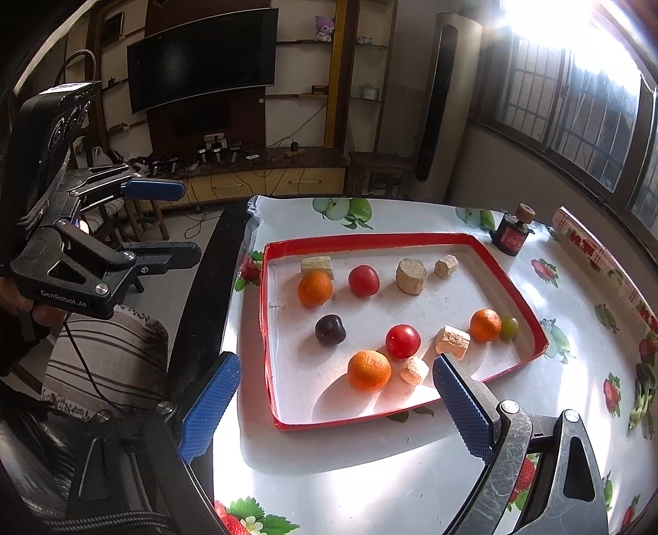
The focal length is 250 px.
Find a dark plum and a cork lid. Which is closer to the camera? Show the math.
Dark plum: at (330, 328), depth ≈ 21.8 cm
Cork lid: at (526, 213), depth ≈ 31.7 cm
Depths: 21.8 < 31.7
Closer: dark plum
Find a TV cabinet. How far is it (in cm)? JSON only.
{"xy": [260, 184], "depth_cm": 165.4}
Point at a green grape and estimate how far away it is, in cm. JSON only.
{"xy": [509, 327], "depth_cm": 23.4}
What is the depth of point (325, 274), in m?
0.268
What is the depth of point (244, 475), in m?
0.143
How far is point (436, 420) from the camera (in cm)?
18.5
